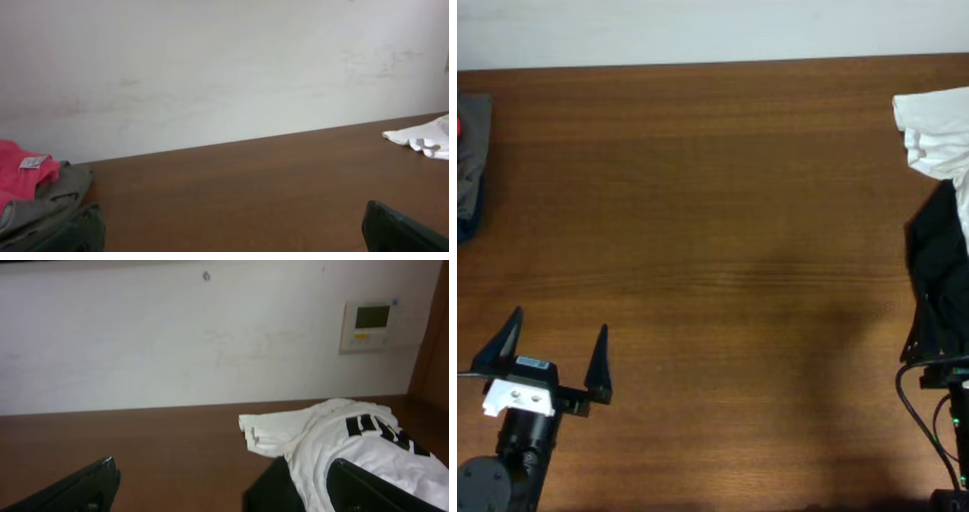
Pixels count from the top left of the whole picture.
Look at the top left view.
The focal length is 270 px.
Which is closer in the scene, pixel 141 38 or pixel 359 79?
pixel 141 38

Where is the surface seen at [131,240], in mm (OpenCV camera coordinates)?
(-130, 161, 381)

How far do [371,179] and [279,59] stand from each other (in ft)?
1.079

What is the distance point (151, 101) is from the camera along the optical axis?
1.973 ft

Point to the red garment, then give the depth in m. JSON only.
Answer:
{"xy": [5, 182], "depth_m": 0.354}

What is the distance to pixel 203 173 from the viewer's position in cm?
53.8

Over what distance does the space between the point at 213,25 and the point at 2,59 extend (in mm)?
411

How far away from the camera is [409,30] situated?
67.7 centimetres

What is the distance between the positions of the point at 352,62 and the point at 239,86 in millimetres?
306

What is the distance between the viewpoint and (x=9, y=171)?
14.70 inches

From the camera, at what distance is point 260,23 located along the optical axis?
59.1 cm

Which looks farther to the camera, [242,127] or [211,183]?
[242,127]

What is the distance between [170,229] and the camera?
0.397m

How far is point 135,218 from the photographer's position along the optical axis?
0.423 m

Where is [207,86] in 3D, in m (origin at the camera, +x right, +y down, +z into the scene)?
(-0.039, -0.090, 0.615)

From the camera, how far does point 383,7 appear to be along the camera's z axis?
2.097 feet

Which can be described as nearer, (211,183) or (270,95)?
(211,183)

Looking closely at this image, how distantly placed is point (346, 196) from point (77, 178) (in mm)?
450
